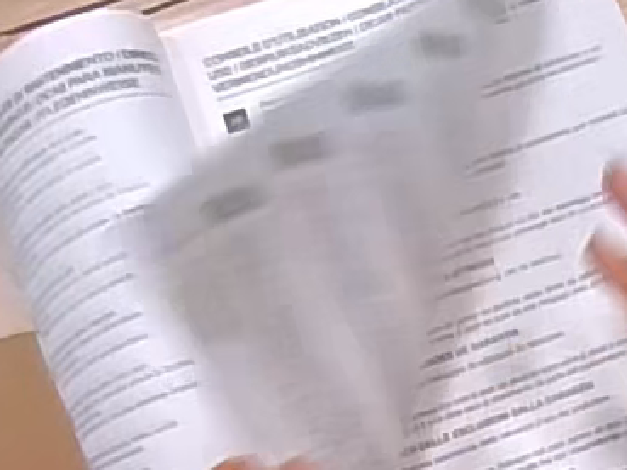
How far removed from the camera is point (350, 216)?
0.351 metres

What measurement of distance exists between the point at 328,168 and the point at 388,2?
0.165 meters

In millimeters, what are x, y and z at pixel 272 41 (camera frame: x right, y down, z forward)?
(-18, -88, 482)

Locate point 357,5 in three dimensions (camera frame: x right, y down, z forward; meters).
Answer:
(0.022, -0.106, 0.484)

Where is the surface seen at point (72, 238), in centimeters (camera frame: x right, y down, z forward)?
(-10.1, 0.2, 44.6)

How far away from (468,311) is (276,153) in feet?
0.481

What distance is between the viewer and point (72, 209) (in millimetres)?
446

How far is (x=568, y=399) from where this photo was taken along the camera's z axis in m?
0.425

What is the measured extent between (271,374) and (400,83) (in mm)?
109

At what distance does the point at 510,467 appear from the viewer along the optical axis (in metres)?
0.419

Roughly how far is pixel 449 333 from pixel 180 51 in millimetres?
178

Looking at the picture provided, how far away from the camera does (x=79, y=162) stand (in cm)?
44.3

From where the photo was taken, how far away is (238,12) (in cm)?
48.9

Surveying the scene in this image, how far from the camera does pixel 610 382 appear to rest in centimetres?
42.4

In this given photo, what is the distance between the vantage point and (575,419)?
422 millimetres

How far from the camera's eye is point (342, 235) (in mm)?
351

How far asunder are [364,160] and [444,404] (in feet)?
0.431
